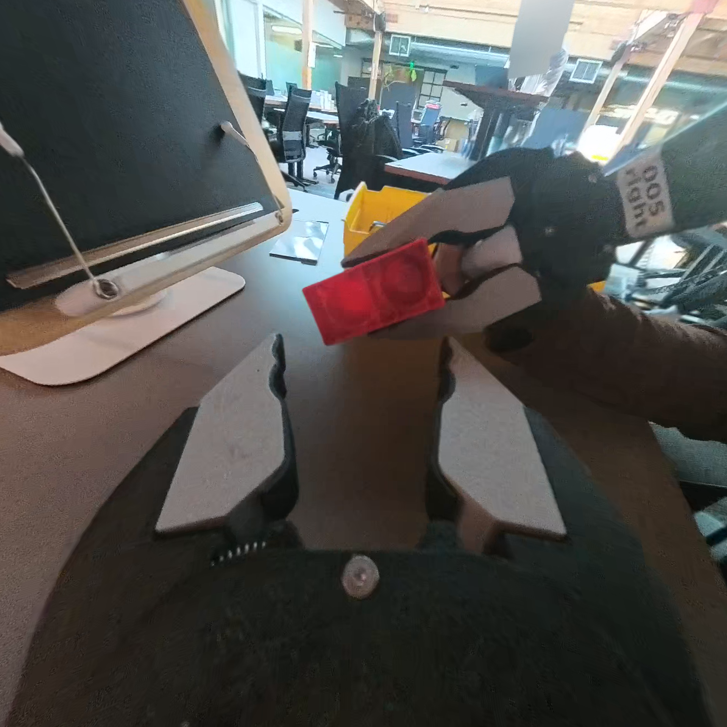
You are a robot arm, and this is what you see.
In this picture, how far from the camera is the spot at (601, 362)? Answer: Close to 27.8 cm.
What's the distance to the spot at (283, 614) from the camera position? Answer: Around 4.6 cm.
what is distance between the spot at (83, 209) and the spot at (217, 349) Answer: ~13.4 cm
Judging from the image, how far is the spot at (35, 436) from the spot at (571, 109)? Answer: It's about 705.5 cm.
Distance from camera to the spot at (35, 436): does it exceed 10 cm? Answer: yes
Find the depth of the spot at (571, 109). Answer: I'd say 480.4 cm.
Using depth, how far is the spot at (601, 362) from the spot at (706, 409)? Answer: I'd say 10.5 cm.
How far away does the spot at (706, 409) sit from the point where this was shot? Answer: Its depth is about 27.9 cm.
